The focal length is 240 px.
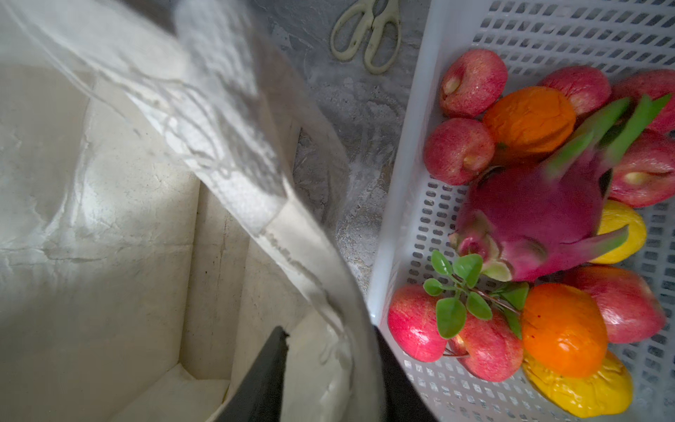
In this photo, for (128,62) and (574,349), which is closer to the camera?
(128,62)

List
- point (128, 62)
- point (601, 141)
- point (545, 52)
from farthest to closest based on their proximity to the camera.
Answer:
point (545, 52)
point (601, 141)
point (128, 62)

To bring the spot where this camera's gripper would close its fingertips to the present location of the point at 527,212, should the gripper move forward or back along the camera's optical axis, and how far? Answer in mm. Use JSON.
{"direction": "forward", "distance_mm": 82}

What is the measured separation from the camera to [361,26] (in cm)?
28.1

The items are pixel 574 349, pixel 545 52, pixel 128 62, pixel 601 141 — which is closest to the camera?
pixel 128 62

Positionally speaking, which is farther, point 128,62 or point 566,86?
point 566,86

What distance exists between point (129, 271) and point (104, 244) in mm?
33

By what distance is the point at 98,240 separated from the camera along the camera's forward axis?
0.21 meters

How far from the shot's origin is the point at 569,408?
7.64 inches

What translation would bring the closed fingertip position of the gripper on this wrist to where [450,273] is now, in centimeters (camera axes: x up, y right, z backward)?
(-0.6, 11.2, -11.6)

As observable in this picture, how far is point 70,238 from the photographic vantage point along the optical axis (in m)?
0.20

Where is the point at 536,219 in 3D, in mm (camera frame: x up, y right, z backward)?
(-10, 154, -173)

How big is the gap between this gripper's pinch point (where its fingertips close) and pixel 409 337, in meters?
0.15

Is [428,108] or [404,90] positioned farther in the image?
[404,90]

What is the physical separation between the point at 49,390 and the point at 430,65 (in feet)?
1.24

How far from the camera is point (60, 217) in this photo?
194 mm

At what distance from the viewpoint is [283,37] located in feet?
1.01

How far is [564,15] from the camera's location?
194 mm

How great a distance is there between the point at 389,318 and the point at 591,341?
140 millimetres

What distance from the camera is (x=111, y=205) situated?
21.1cm

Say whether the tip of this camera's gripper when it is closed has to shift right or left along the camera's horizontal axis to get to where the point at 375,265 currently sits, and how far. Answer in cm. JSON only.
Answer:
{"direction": "right", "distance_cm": 3.8}

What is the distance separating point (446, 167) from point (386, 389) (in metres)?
0.20

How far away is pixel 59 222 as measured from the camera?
0.19 metres

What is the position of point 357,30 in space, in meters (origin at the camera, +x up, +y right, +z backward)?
(0.196, 0.037, -0.282)

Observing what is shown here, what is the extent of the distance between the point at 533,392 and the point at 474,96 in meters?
0.27

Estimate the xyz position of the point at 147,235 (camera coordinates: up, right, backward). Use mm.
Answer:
(-28, -181, -237)

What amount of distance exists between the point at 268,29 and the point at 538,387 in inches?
18.39
